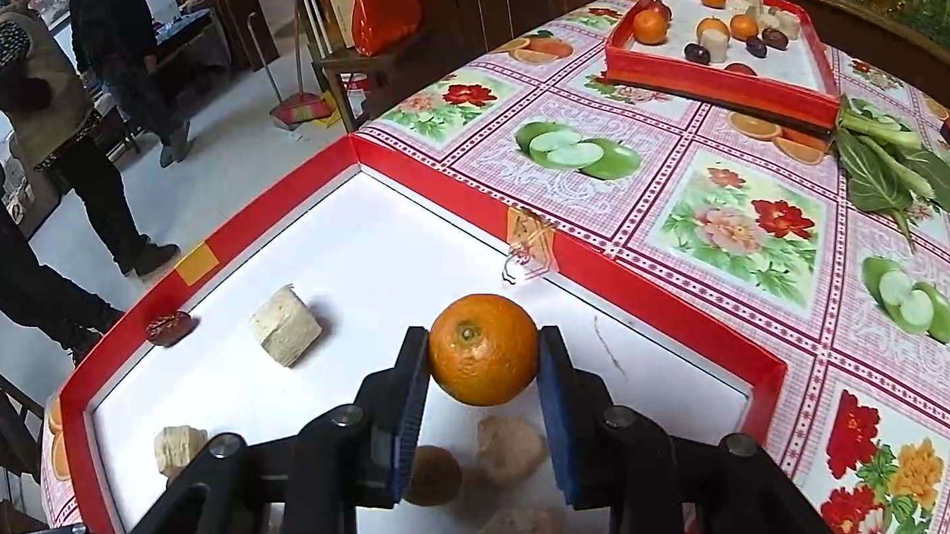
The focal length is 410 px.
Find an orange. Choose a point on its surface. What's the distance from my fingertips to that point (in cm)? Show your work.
Where the fingertips would meet: pixel (483, 349), depth: about 12.9 cm
Orange: pixel (483, 350), depth: about 10.5 cm
Forward = object depth - fingertip depth = 10.5 - 12.9 = -2.4 cm
Right of the fingertips: about 0.0 cm
Down from the fingertips: about -0.6 cm
Straight-line distance = sqrt(forward^2 + right^2 + down^2) = sqrt((-2.4)^2 + 0.0^2 + (-0.6)^2) = 2.5 cm
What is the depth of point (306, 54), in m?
2.24
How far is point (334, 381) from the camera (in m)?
0.16
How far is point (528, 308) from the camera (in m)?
0.18
